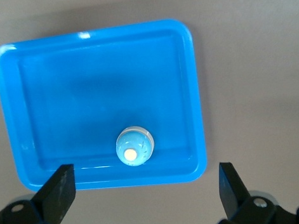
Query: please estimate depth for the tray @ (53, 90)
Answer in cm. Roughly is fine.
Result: About 42 cm.
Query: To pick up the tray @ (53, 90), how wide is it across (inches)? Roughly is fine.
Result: 13 in wide.
